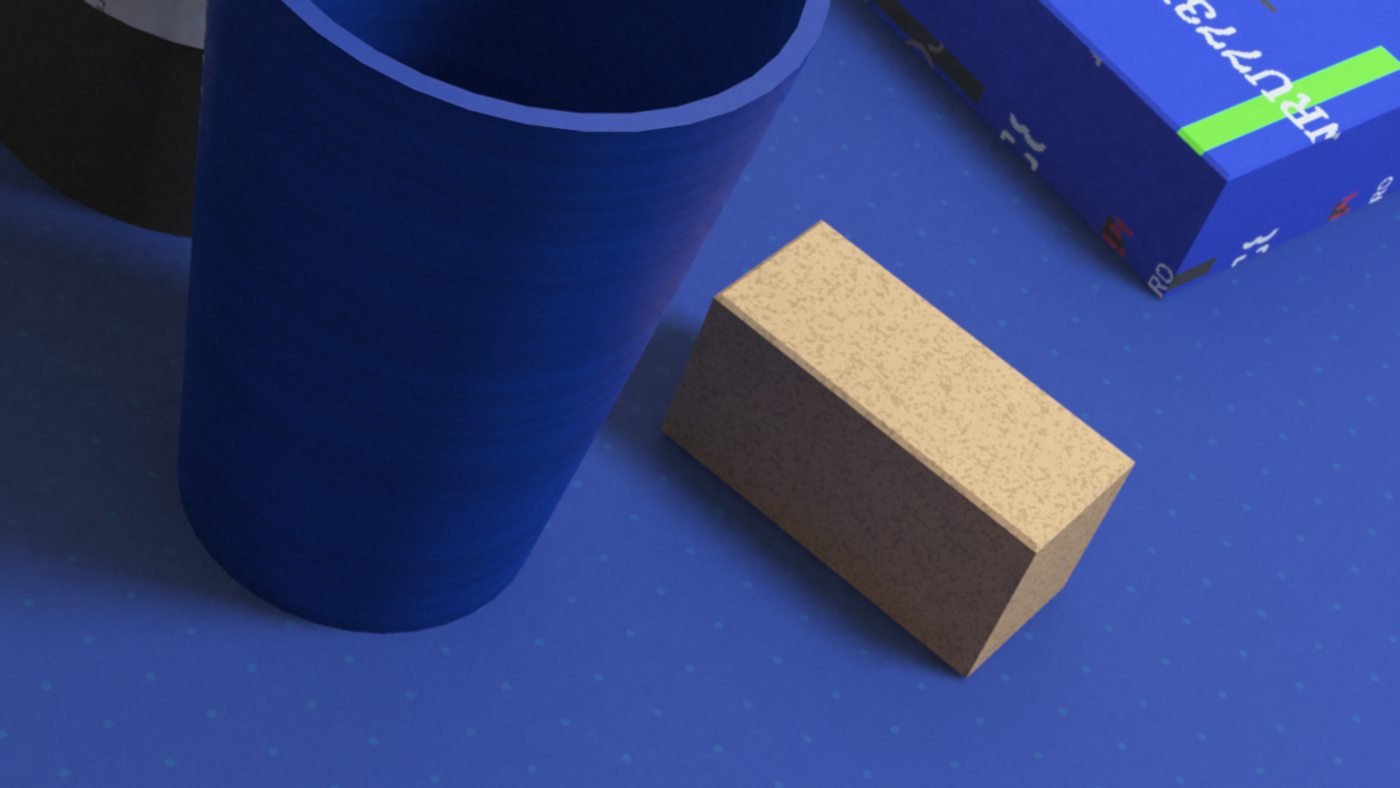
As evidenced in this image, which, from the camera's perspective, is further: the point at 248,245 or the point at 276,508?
the point at 276,508

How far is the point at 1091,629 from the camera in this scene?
47.5cm

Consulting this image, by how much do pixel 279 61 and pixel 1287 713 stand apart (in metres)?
0.21

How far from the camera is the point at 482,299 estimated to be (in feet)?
1.22

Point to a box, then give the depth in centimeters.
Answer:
[893,445], 44.6 centimeters

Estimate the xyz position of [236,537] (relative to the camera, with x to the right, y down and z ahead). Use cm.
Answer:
(-6.6, 2.1, 42.8)

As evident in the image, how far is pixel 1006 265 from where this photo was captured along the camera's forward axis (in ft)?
1.73

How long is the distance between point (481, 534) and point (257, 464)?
0.108 feet

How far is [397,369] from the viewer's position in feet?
1.26

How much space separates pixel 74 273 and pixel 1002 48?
0.18 meters

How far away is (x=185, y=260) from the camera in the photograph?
1.558 feet

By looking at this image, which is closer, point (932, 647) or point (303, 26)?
point (303, 26)

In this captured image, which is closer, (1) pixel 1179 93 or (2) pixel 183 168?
(2) pixel 183 168

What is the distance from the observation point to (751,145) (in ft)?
1.23

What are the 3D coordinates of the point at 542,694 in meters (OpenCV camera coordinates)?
(-0.023, 0.044, 0.437)

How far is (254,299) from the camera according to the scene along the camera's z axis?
389mm

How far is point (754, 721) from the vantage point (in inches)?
17.48

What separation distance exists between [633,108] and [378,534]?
7.0 cm
